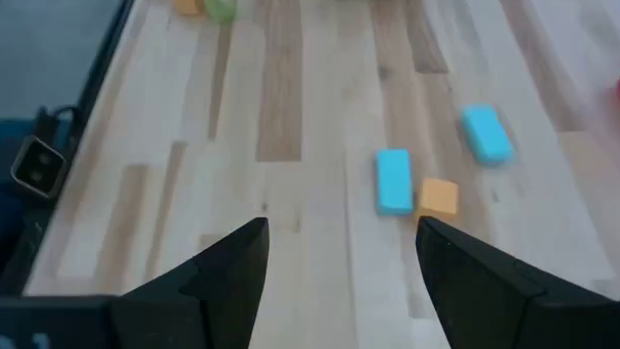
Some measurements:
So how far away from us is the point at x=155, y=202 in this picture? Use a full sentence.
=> The z-distance from the camera to the point at x=155, y=202 is 30.9 centimeters.
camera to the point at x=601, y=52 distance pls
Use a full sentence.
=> From the look of it, the point at x=601, y=52 is 38.6 centimeters from the camera.
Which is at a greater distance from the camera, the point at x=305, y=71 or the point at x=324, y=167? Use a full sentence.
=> Comparing the point at x=305, y=71 with the point at x=324, y=167, the object at greater depth is the point at x=305, y=71.
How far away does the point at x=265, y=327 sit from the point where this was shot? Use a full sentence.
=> Relative to the camera, the point at x=265, y=327 sits at a depth of 25.7 centimeters.
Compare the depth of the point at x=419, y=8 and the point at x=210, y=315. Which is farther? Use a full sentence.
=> Between the point at x=419, y=8 and the point at x=210, y=315, the one lying at greater depth is the point at x=419, y=8.
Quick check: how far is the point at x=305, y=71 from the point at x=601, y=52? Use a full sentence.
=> The distance of the point at x=305, y=71 from the point at x=601, y=52 is about 35.3 centimeters.
